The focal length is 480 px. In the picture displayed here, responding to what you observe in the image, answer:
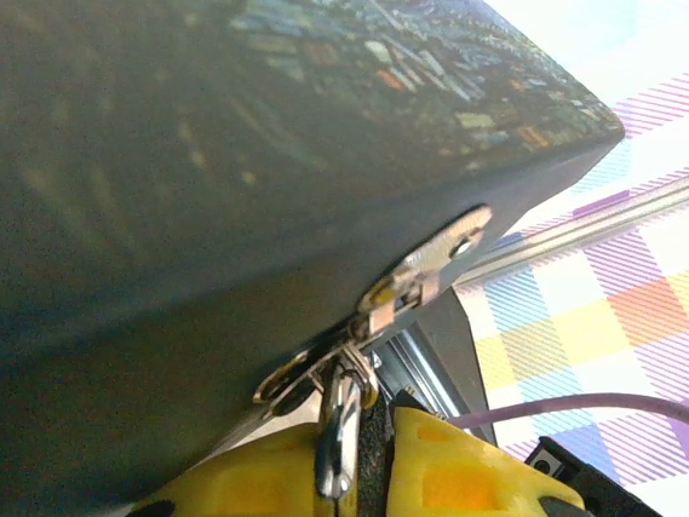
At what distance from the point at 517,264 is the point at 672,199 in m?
0.257

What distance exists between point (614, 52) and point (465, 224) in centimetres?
56.9

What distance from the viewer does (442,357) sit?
345 millimetres

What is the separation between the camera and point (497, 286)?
0.847 meters

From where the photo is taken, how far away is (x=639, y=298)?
0.733 m

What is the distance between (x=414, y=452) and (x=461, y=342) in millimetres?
390

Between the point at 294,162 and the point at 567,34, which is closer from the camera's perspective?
the point at 294,162

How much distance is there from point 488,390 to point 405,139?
2.586 feet

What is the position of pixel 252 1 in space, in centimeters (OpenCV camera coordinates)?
(-1.2, -3.4, 6.4)

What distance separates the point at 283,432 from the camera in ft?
0.272

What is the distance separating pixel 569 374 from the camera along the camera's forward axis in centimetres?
73.4

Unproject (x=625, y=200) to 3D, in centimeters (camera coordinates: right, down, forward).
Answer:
(45.7, -9.4, 76.6)

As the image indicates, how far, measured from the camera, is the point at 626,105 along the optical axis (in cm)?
58.7

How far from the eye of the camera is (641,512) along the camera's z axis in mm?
144

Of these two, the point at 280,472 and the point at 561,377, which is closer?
the point at 280,472

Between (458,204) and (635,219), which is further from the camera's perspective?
(635,219)

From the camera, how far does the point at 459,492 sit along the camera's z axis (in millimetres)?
68
